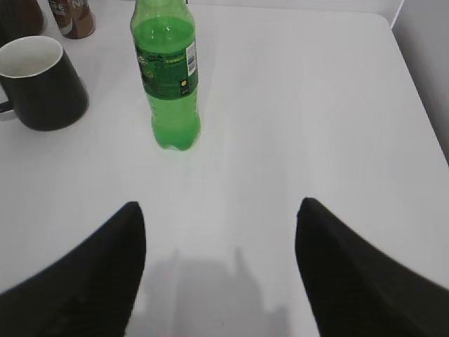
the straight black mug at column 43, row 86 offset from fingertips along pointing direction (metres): 0.279
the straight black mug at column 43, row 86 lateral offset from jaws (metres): 0.189 left
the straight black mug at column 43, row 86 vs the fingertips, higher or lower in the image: higher
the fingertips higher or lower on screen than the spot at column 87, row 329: higher
